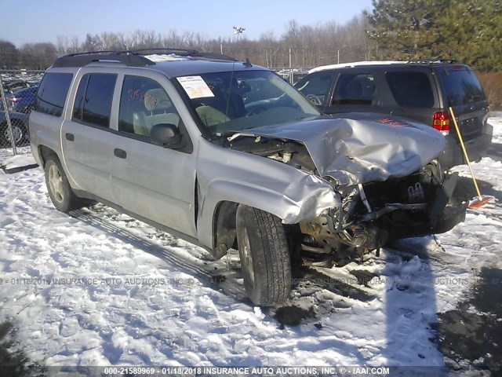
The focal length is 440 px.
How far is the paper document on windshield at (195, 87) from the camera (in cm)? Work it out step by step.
Endpoints: (176, 78), (214, 96)
True size ≈ 38.9 cm
Size in pixels = √((214 - 176)² + (96 - 78)²) = 42 px
Distance = focal length × true size / size in pixels = 440 × 38.9 / 42 = 407.5 cm
